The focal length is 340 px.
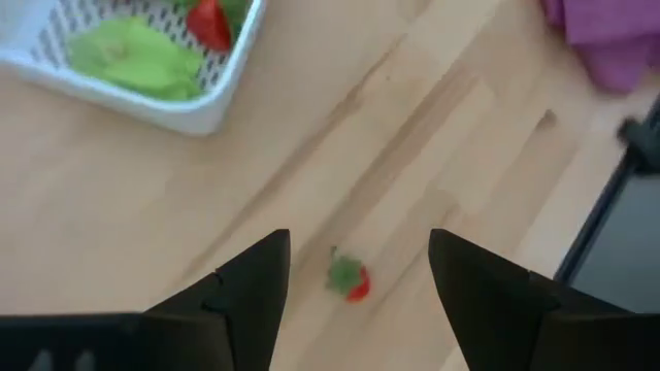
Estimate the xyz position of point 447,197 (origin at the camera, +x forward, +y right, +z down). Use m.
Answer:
(0.259, 0.089, 0.007)

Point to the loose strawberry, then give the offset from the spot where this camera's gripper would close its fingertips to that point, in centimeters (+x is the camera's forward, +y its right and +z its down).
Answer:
[349, 278], offset (12.2, 0.1, 4.3)

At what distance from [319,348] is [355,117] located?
0.542ft

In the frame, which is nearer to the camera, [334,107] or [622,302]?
[334,107]

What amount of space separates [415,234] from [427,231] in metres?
0.011

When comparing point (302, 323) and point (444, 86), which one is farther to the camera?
point (444, 86)

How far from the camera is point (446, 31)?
0.900 feet

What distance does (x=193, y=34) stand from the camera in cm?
21.6

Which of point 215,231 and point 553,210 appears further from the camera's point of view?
point 553,210

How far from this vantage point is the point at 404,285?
245mm

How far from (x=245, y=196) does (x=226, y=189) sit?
14 millimetres

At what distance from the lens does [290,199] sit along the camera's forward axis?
232mm

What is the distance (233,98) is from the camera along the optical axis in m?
0.229

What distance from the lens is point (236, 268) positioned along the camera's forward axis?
76 millimetres

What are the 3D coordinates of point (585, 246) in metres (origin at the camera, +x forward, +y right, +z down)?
(0.285, 0.218, 0.050)

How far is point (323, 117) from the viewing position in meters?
0.243

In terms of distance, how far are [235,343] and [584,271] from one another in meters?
0.324

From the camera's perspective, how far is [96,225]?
203 mm
